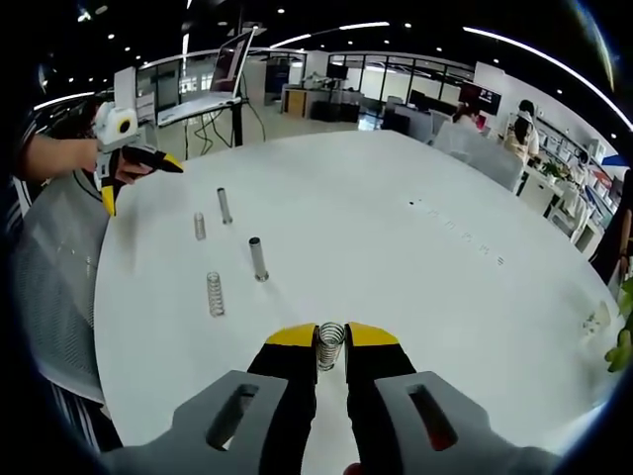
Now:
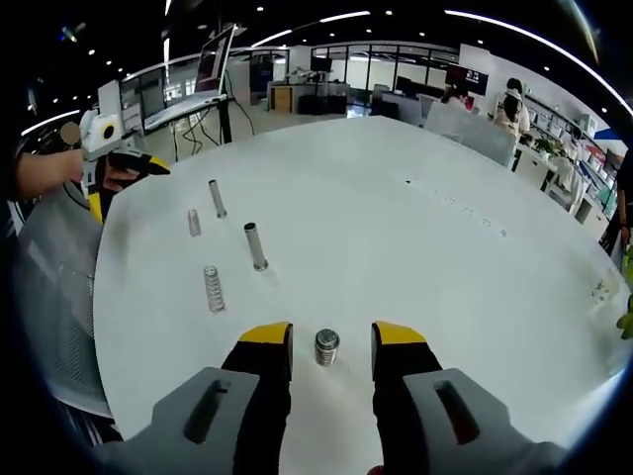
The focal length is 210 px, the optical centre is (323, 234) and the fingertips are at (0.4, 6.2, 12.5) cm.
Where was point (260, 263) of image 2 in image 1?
[261, 274]
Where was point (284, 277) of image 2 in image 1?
[283, 289]
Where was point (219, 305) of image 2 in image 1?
[219, 310]
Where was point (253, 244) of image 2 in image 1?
[256, 257]
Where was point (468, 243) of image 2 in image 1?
[464, 271]
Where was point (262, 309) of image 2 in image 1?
[260, 317]
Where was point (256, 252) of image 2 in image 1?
[258, 264]
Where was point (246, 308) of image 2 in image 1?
[245, 315]
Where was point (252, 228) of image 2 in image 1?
[257, 242]
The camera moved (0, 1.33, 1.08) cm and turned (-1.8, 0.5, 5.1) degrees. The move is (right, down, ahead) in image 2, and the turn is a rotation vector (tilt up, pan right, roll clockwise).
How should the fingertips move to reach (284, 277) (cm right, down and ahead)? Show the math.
In image 1: (283, 289)
Lens distortion: small
With the camera's turn undone = (283, 289) rotated by (1.8, -0.5, -5.1) degrees = (286, 285)
Disparity in y = 285 - 277 = 8 px, too small to triangulate
Depth by eye ~ 21.3 cm
Right of the camera = (x - centre x) * depth / focal length = (284 - 323) * 21.3 / 210 = -4.0 cm
Down from the camera = (y - centre y) * depth / focal length = (277 - 234) * 21.3 / 210 = 4.4 cm
Offset = (right, down, depth) - fingertips = (-4.0, 4.4, 21.3) - (0.4, 6.2, 12.5) = (-4.4, -1.8, 8.8) cm
If I closed now, would that point be between the fingertips? no
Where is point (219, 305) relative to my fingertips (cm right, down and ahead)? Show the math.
In image 1: (219, 310)
Lens distortion: too large to triangulate
Depth by eye ~ 18.2 cm
Right of the camera ~ -10.4 cm
Down from the camera ~ 7.0 cm
Offset = (right, down, depth) - fingertips = (-10.4, 7.0, 18.2) - (0.4, 6.2, 12.5) = (-10.8, 0.8, 5.7) cm
If I closed now, would that point be between the fingertips? no
